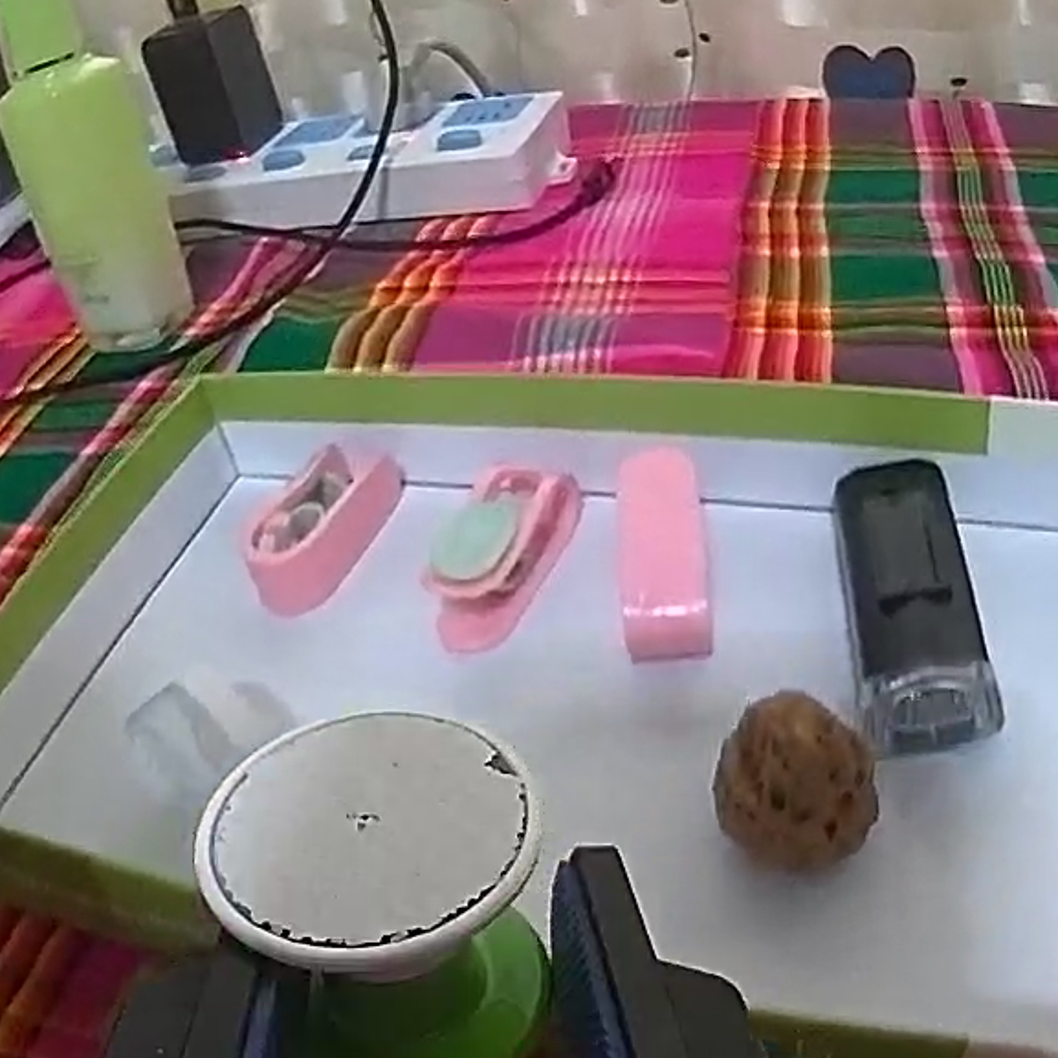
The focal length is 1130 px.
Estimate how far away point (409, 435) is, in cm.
28.5
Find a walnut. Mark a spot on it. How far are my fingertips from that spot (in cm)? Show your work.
Where the fingertips would meet: pixel (428, 908), depth ≈ 12.9 cm
Walnut: pixel (798, 771), depth ≈ 17.4 cm
Ahead = object depth − fingertip depth = 17.4 − 12.9 = 4.5 cm
Right of the fingertips ≈ 6.0 cm
Down from the fingertips ≈ -0.8 cm
Total distance = √(ahead² + right² + down²) = √(4.5² + 6.0² + (-0.8)²) = 7.5 cm
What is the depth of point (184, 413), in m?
0.294
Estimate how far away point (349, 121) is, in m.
0.484
